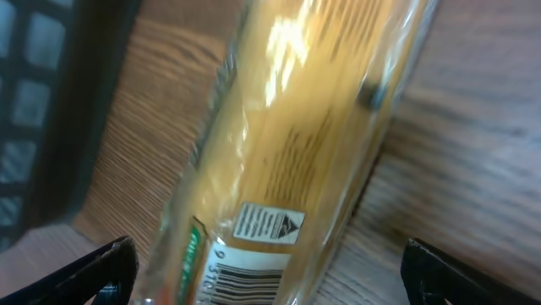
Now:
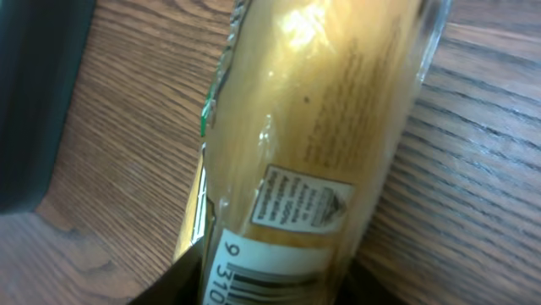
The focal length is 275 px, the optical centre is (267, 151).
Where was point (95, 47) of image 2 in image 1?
[124, 86]
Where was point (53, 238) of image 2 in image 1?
[85, 247]
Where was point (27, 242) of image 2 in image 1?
[63, 250]
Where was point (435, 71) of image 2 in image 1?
[394, 122]
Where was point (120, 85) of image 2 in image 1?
[144, 120]
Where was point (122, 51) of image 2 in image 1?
[147, 91]
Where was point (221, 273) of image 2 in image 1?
moved
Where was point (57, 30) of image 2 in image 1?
[96, 75]
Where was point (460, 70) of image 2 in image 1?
[413, 122]
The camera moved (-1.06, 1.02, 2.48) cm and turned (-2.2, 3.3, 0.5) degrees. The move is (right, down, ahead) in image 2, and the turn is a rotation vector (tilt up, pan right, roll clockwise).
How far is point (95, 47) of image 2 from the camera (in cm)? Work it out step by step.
Match in image 1: (124, 86)
Lens distortion: small
With the camera's turn undone = (124, 86) rotated by (2.2, -3.3, -0.5) degrees = (101, 74)
Parallax in y = 74 − 47 = 27 px
Pixels from centre = 74 − 151 = -77 px
Depth = (focal length × move down − pixels from centre × move ahead) / parallax = (275 × 1.02 − (-77) × 2.48) / 27 = (280.5 − (-190.96)) / 27 = 471.46 / 27 = 17.5 cm
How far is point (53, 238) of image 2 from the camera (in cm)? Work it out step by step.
Match in image 1: (85, 247)
Lens distortion: small
With the camera's turn undone = (85, 247) rotated by (2.2, -3.3, -0.5) degrees = (65, 241)
Parallax in x = 65 − 53 = 12 px
Pixels from centre = 65 − 267 = -202 px
Depth = (focal length × move right − pixels from centre × move ahead) / parallax = (275 × (-1.06) − (-202) × 2.48) / 12 = (-291.5 − (-500.96)) / 12 = 209.46 / 12 = 17.5 cm
